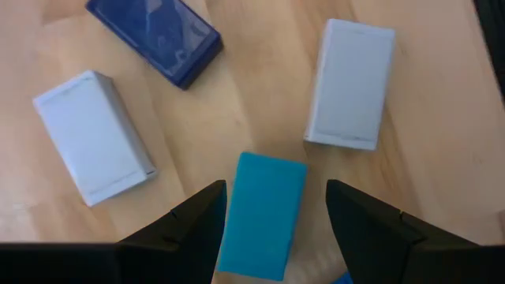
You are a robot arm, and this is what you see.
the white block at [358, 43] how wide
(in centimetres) 3.5
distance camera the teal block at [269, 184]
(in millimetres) 127
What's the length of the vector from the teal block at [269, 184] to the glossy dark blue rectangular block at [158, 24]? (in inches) 3.8
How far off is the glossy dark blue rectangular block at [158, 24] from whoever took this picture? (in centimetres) 12.5
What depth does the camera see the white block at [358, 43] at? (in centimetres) 12.6
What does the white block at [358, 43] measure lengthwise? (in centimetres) 6.1
